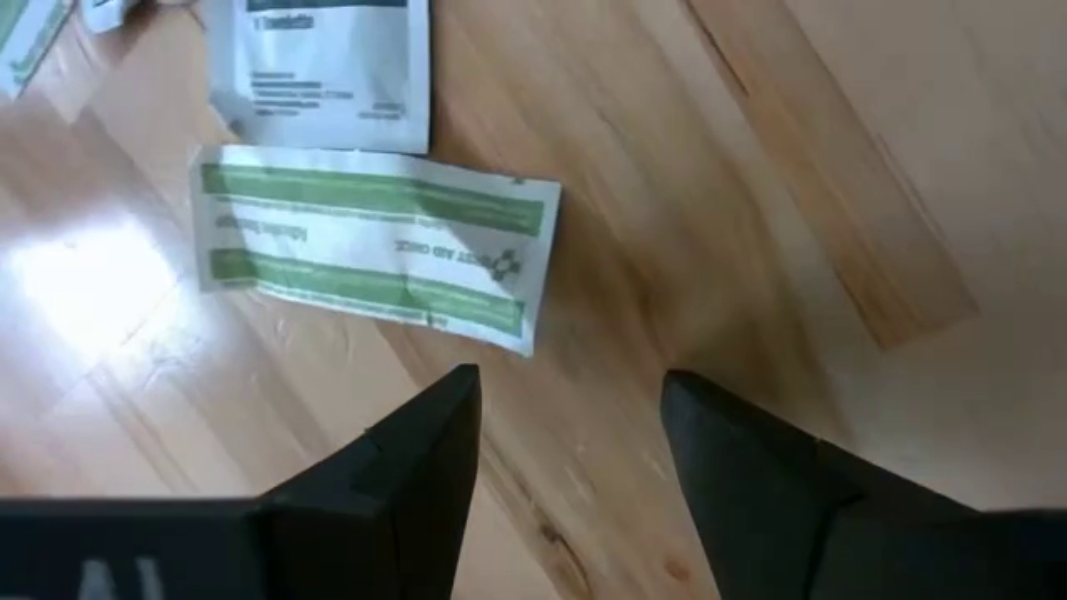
22 millimetres of clearance, enough for the white packet @ (x=387, y=235)? Write 1 for yes and 0 for no.
Answer: 0
Let me know the depth of the white packet @ (x=387, y=235). Answer in mm.
Answer: 106 millimetres
